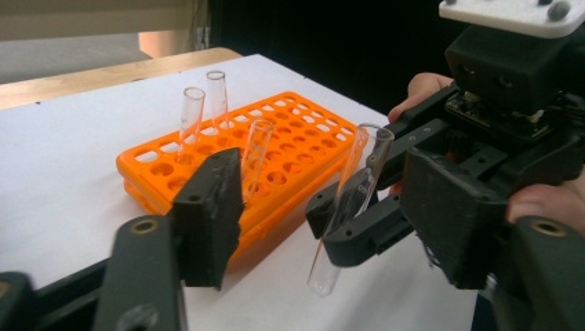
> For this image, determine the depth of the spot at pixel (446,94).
Approximately 0.176 m.
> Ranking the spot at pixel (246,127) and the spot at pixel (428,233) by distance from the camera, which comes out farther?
The spot at pixel (246,127).
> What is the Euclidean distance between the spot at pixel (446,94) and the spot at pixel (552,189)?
Approximately 0.075 m.
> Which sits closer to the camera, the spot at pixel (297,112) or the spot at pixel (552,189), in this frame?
The spot at pixel (552,189).
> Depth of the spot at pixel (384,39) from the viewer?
Approximately 1.068 m.
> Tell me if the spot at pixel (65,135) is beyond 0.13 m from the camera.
Yes.
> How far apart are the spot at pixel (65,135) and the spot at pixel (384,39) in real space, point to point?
Approximately 1.036 m.
